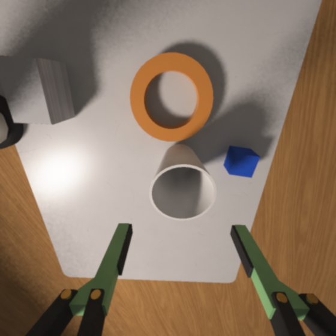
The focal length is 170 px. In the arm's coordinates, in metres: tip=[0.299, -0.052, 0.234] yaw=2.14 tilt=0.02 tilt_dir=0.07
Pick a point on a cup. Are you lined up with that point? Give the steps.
Cup: pixel (182, 185)
Going straight down, the gripper lands at: (176, 152)
Gap right in the image: about 0.009 m
Gap up in the image: about -0.044 m
Image right, in the arm's axes = (cos(yaw), sin(yaw)) = (cos(2.14), sin(2.14)) = (-0.539, 0.842)
Image up, in the arm's axes = (-sin(yaw), cos(yaw)) = (-0.842, -0.539)
Move = gap right * image right + gap up * image up = 0.009 * (-0.539, 0.842) + (-0.044) * (-0.842, -0.539) = (0.032, 0.031) m
New position = tip + move = (0.299, -0.052) + (0.032, 0.031) = (0.331, -0.021) m
Distance to move = sqrt(0.032^2 + 0.031^2) = 0.045 m
Lined up (within 0.02 m)? 0.045 >= 0.02, so no
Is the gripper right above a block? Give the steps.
Block: pixel (241, 161)
Going straight down, the gripper lands at: (176, 152)
Gap right in the image: about 0.097 m
Gap up in the image: about -0.001 m
Image right, in the arm's axes = (cos(yaw), sin(yaw)) = (cos(2.14), sin(2.14)) = (-0.539, 0.842)
Image up, in the arm's axes = (-sin(yaw), cos(yaw)) = (-0.842, -0.539)
Move = gap right * image right + gap up * image up = 0.097 * (-0.539, 0.842) + (-0.001) * (-0.842, -0.539) = (-0.051, 0.082) m
New position = tip + move = (0.299, -0.052) + (-0.051, 0.082) = (0.248, 0.030) m
Distance to move = sqrt((-0.051)^2 + 0.082^2) = 0.097 m
Lined up (within 0.02 m)? 0.097 >= 0.02, so no
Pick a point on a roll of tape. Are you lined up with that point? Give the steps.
Roll of tape: pixel (157, 68)
Going straight down, the gripper lands at: (176, 152)
Gap right in the image: about -0.029 m
Gap up in the image: about 0.122 m
Image right, in the arm's axes = (cos(yaw), sin(yaw)) = (cos(2.14), sin(2.14)) = (-0.539, 0.842)
Image up, in the arm's axes = (-sin(yaw), cos(yaw)) = (-0.842, -0.539)
Move = gap right * image right + gap up * image up = -0.029 * (-0.539, 0.842) + 0.122 * (-0.842, -0.539) = (-0.087, -0.090) m
New position = tip + move = (0.299, -0.052) + (-0.087, -0.090) = (0.212, -0.142) m
Distance to move = sqrt((-0.087)^2 + (-0.090)^2) = 0.125 m
Lined up (within 0.02 m)? 0.125 >= 0.02, so no
